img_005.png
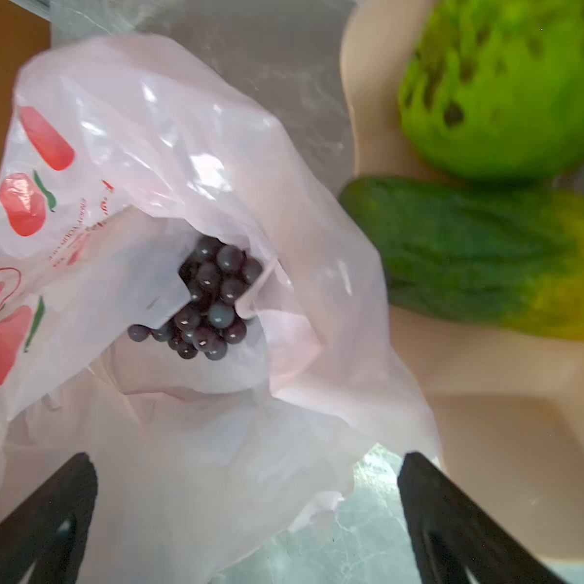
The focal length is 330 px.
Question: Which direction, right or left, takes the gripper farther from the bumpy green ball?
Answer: Left

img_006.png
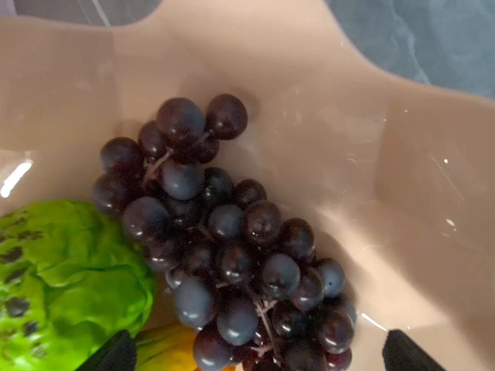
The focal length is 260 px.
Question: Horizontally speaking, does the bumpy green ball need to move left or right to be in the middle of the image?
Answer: Right

